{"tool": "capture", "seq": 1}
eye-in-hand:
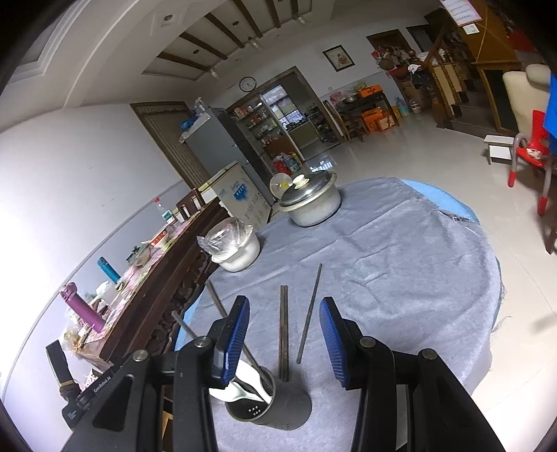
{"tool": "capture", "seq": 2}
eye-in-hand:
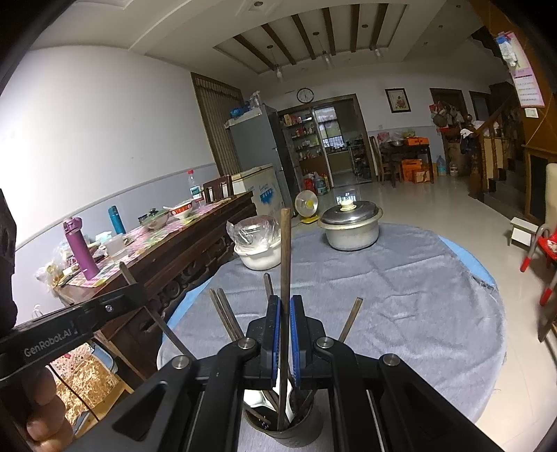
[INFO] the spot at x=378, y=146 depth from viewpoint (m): 3.73
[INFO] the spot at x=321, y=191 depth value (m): 4.27
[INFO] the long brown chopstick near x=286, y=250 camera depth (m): 0.11
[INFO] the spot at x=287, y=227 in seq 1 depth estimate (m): 0.77
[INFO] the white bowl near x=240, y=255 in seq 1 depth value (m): 0.67
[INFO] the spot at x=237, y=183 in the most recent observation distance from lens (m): 1.83
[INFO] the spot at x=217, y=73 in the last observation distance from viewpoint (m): 2.45
